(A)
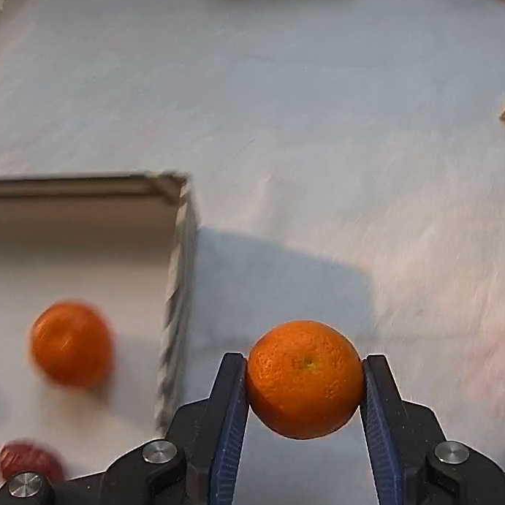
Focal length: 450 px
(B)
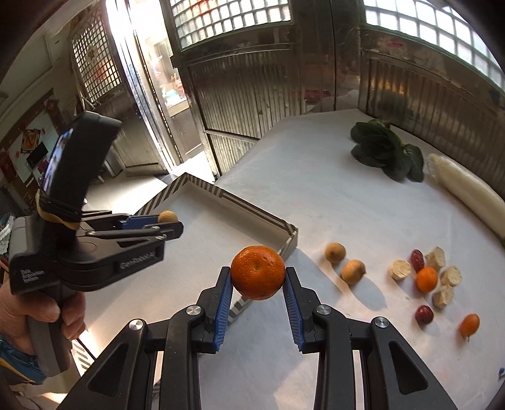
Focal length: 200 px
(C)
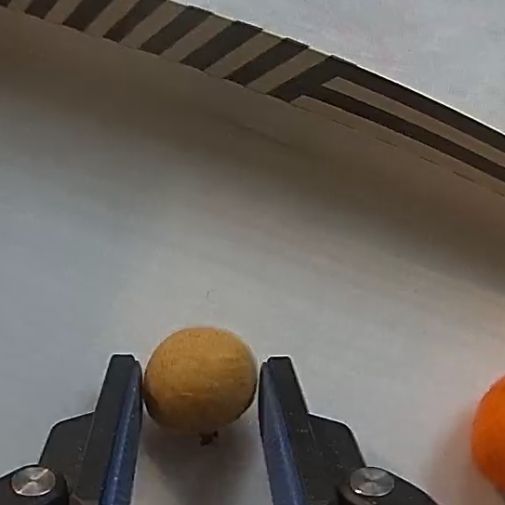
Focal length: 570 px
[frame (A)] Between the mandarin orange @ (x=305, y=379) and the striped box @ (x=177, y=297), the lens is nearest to the mandarin orange.
